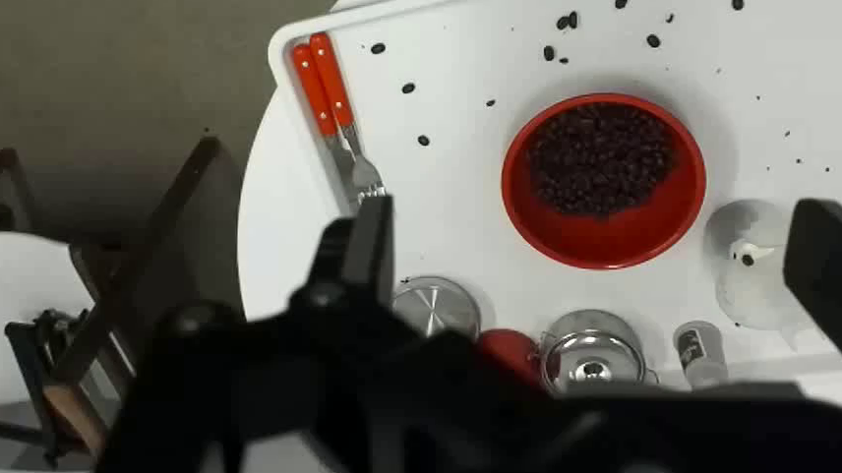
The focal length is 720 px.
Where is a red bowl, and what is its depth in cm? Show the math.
Position in the image: (621, 235)
Edges: (502, 181), (705, 181)
Size in pixels = 705 - 502 = 203 px
Actual size ≈ 16.9 cm
Depth = focal length × actual size / size in pixels = 720 × 16.9 / 203 = 59.9 cm
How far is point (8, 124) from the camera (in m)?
1.69
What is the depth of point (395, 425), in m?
0.10
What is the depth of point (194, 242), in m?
1.76
